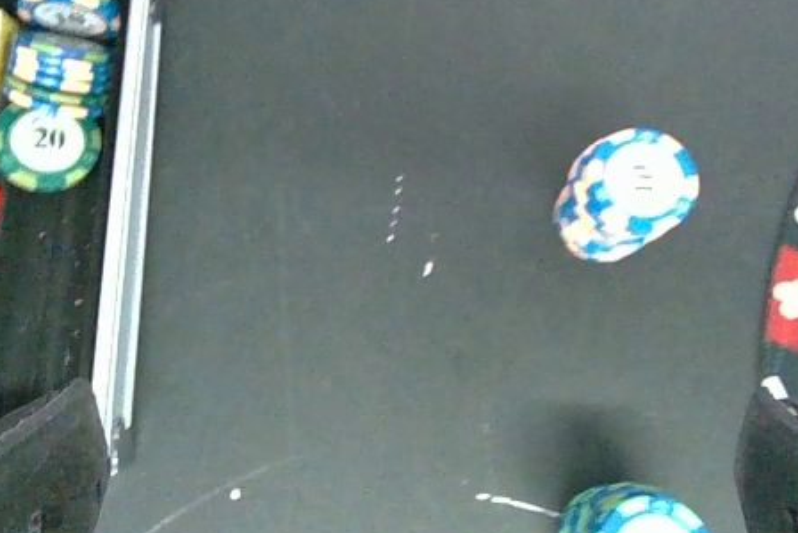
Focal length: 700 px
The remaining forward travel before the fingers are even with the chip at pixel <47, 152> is 182 mm.
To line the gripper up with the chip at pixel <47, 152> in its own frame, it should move 151 mm to the left and 34 mm down.
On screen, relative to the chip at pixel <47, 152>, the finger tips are lower.
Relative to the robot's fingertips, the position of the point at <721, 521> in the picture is lower.
